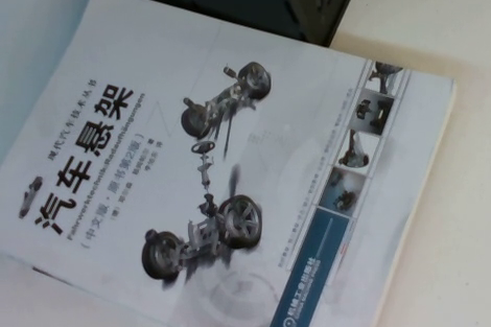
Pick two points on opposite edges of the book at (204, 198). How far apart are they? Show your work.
Physical span ≈ 19.5 cm
Edge pixels: (161, 321), (263, 32)
Span in pixels = √((263 - 161)² + (321 - 32)²) = 306 px
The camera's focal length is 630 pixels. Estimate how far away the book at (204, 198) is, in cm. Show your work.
Distance from the camera = focal length × physical span / span in pixels = 630 × 19.5 / 306 = 40.1 cm
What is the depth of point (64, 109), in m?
0.452
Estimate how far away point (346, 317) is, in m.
0.352
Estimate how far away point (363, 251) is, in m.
0.360
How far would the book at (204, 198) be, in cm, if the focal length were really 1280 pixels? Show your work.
Distance from the camera = focal length × physical span / span in pixels = 1280 × 19.5 / 306 = 81.6 cm
